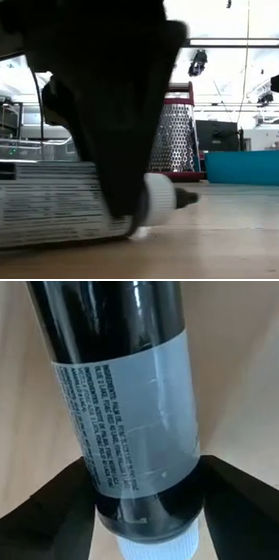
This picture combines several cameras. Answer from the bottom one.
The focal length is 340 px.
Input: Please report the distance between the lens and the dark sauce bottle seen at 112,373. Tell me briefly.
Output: Approximately 2.8 inches.
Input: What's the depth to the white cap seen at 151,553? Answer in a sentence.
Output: I'd estimate 3.7 inches.
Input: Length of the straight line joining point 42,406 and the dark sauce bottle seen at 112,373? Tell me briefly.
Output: About 2.1 inches, straight-line.
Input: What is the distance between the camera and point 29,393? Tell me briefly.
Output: Depth: 4.5 inches.
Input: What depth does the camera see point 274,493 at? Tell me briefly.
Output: 3.1 inches.
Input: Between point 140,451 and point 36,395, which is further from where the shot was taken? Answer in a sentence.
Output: That's point 36,395.
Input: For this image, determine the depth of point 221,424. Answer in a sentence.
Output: Point 221,424 sits about 4.4 inches away.
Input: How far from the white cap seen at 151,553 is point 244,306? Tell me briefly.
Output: Estimated: 2.9 inches.
